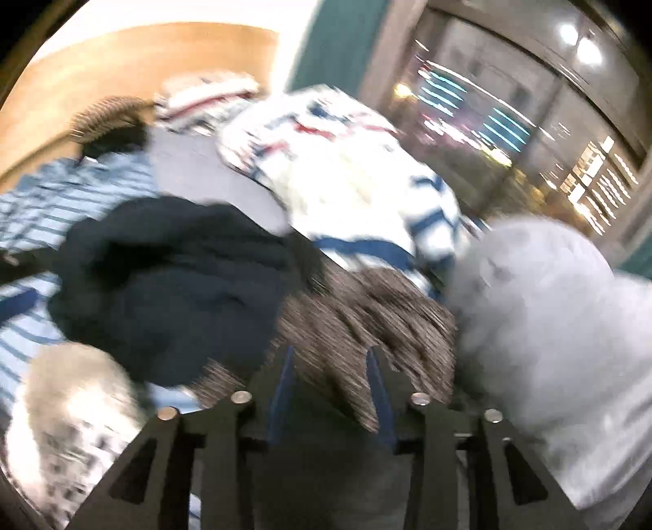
how far away is point column 386, row 224 from the camera in this shot
Report lengths in centimetres. Answer in JSON.
Answer:
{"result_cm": 37.5}
What distance is there between point column 386, row 224 and point column 157, row 177, in centimetres? Answer in JSON.
Answer:
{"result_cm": 58.6}
Between point column 157, row 177 and point column 400, row 388, what's closest to the camera? Answer in JSON.
Answer:
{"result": "point column 400, row 388"}
the depth at point column 348, row 229, in centimetres? Answer in JSON.
Answer:
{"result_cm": 39.8}
What distance separates point column 212, row 126 from the camera, in centimetres? Answer in JSON.
Answer:
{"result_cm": 69.8}
Can you estimate how far point column 400, row 388 is from point column 212, row 126, in centimetres? Answer in JSON.
Answer:
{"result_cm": 95.5}
Let me know the depth of point column 336, row 95. Report lengths in centimetres. Answer in JSON.
Answer:
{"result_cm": 63.3}
